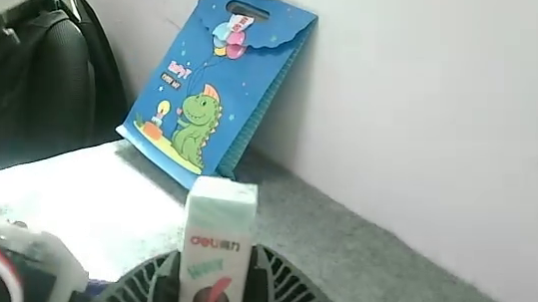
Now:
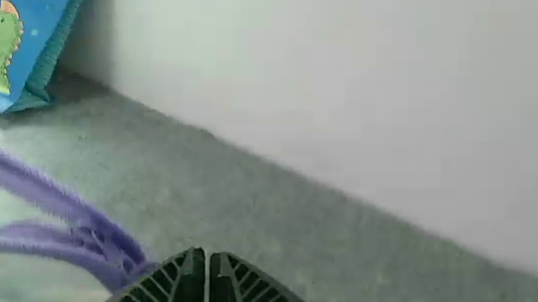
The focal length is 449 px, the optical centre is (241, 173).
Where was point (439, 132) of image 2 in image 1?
out of view
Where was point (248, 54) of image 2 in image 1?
[460, 156]
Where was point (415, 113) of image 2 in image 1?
out of view
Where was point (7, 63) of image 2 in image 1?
[203, 144]
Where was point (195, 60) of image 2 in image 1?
[391, 155]
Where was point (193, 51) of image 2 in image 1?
[390, 145]
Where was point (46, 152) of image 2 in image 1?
hidden
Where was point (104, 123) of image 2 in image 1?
[285, 211]
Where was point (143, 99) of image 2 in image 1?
[325, 186]
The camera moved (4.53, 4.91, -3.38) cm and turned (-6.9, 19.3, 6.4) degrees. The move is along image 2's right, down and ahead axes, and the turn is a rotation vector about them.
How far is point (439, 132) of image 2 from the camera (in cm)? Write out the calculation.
In image 1: out of view, so can't triangulate
Depth by eye ≈ 45.0 cm
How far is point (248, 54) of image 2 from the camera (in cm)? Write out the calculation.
In image 1: (460, 156)
Lens distortion: small
Without the rotation = (460, 156) rotated by (6.9, -19.3, -6.4) degrees = (290, 91)
Parallax in x = 290 - 248 = 42 px
Pixels from centre = 290 - 241 = 49 px
Depth = (focal length * move right - pixels from centre * move ahead) / parallax = (449 * 4.53 - 49 * (-3.38)) / 42 = (2033.97 - (-165.62)) / 42 = 2199.59 / 42 = 52.4 cm
